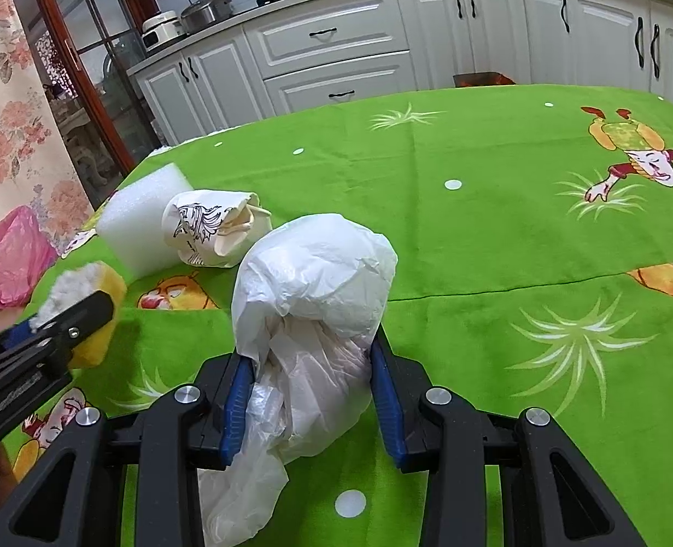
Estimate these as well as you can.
Q: Tell me the distance from the viewpoint to the spot at (x=74, y=490).
A: 3.9 cm.
Q: How far does the camera sit from the spot at (x=231, y=222)?
A: 16.9 cm.
Q: Kindly provide the distance between the spot at (x=74, y=490) and the spot at (x=107, y=57).
A: 237.6 cm.
Q: Compute the norm of the vector from the spot at (x=393, y=148) to the spot at (x=208, y=271).
A: 17.9 cm.
Q: Tell me how far into the scene the spot at (x=393, y=148) sits, measured from the camera.
A: 27.0 cm.
Q: Hey, which is nearer the camera, the spot at (x=361, y=283) or the spot at (x=107, y=57)?
A: The spot at (x=361, y=283).
Q: Please report the distance between the lens and the spot at (x=208, y=271).
A: 22.2 cm.
Q: Please report the distance between the lens and the spot at (x=82, y=33).
A: 117.1 cm.
